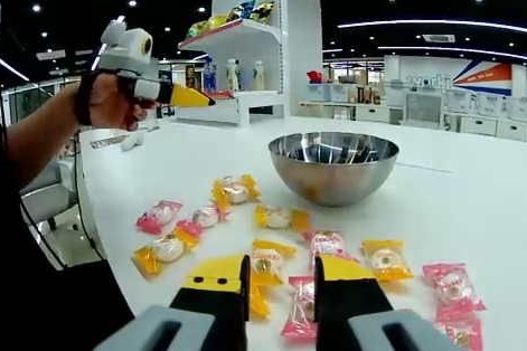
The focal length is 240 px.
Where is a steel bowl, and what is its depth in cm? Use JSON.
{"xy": [331, 169], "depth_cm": 26.8}
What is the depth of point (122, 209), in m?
0.32
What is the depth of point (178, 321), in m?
0.05
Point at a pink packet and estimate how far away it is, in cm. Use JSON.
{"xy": [455, 293], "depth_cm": 12.9}
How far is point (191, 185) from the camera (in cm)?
43.4
